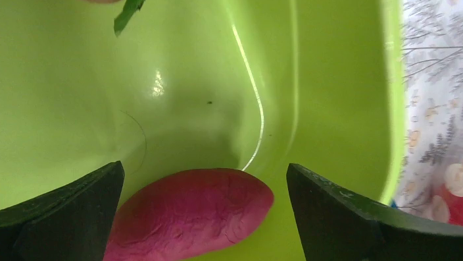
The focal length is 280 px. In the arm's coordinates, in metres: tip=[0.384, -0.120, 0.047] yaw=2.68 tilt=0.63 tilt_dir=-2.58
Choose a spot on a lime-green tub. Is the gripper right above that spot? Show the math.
Lime-green tub: pixel (244, 80)
Spot straight below the gripper: (186, 147)
Offset right in the image ≈ 0.038 m
Offset up in the image ≈ 0.040 m
Image right, in the arm's axes = (cos(yaw), sin(yaw)) = (cos(2.68), sin(2.68)) = (-0.895, 0.445)
Image up, in the arm's axes = (-sin(yaw), cos(yaw)) = (-0.445, -0.895)
Move = offset right · image right + offset up · image up = 0.038 · (-0.895, 0.445) + 0.040 · (-0.445, -0.895) = (-0.052, -0.019) m
New position = tip + move = (0.384, -0.120) + (-0.052, -0.019) = (0.332, -0.139) m
Length of the move = √((-0.052)² + (-0.019)²) = 0.055 m
Lined up (within 0.02 m)? 0.055 ≥ 0.02, so no
